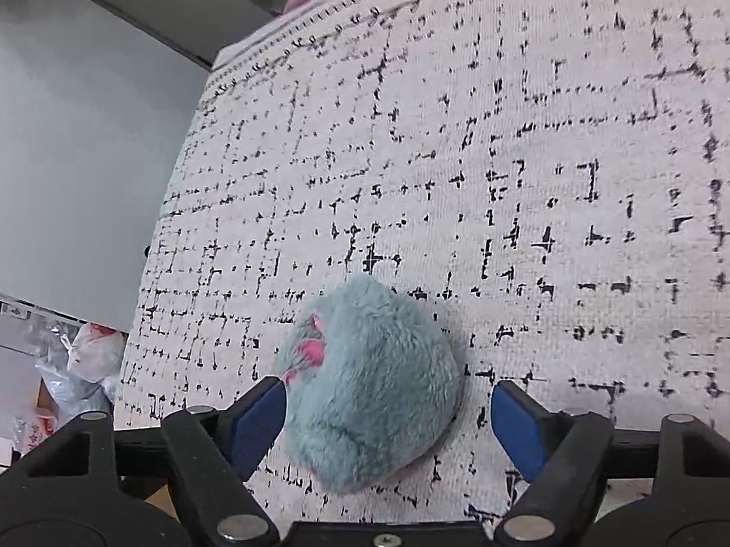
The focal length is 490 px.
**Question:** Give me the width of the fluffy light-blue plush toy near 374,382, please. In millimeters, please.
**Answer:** 93

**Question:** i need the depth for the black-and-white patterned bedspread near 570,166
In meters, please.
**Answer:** 0.224

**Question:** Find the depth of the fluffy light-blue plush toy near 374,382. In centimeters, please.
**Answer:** 19.8

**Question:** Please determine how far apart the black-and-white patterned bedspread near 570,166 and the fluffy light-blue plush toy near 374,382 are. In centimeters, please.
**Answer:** 13.9

